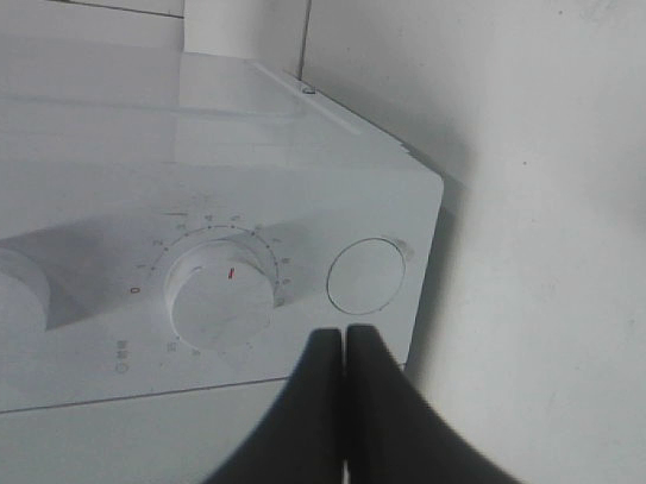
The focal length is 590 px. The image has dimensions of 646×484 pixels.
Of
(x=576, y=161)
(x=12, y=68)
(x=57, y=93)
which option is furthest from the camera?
(x=12, y=68)

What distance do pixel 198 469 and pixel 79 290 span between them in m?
0.100

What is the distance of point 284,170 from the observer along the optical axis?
0.714 ft

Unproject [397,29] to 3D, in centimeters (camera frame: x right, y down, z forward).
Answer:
(4.1, -11.6, 31.8)

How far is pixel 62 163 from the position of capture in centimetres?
19.0

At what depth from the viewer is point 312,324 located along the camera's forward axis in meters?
0.250

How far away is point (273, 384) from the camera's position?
0.256 metres

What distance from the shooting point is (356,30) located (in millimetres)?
366

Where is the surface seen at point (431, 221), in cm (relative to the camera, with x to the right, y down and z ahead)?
(4.6, -0.9, 25.0)

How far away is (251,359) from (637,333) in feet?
0.465

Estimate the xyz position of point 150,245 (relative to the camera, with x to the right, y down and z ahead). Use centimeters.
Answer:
(-6.1, 0.1, 21.1)

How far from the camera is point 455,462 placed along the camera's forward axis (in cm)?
7.2

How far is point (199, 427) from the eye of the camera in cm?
25.2

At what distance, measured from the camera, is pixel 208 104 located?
300 mm

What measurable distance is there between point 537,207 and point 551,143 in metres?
0.024

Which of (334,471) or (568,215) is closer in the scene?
(334,471)

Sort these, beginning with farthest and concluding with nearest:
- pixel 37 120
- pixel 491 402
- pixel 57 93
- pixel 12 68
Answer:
pixel 12 68 > pixel 57 93 > pixel 491 402 > pixel 37 120

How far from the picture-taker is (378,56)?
338 millimetres

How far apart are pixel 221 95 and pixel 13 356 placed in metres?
0.181

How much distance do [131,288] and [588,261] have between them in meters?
0.159

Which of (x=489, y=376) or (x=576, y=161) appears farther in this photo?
(x=489, y=376)

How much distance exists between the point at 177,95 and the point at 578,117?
197mm

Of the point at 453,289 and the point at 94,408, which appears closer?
the point at 94,408
